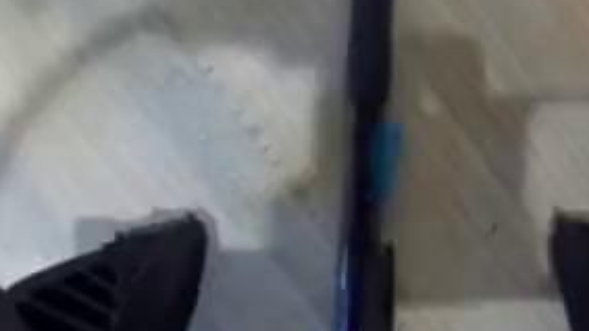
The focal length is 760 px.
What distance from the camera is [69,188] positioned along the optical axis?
22.1cm

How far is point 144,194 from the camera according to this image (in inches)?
8.60

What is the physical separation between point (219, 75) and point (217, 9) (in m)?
0.02

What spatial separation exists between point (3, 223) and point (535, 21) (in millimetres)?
158

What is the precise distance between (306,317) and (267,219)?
3.1cm

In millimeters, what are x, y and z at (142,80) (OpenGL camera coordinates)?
(-41, 23, -213)

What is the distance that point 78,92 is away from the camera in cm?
21.5

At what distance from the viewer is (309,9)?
0.20 meters

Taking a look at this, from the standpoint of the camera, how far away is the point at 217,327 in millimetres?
223

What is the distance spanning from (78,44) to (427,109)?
0.10 metres

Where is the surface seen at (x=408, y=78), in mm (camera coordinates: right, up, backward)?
(31, 24, -204)

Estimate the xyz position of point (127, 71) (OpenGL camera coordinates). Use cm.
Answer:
(-4.4, 2.5, -21.3)

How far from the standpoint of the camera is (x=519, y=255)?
20.9 centimetres

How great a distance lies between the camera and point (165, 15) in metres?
0.21

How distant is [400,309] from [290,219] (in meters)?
0.04

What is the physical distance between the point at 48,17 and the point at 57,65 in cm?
1.3

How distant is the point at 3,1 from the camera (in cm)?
21.3

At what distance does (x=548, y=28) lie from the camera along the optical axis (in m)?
0.20
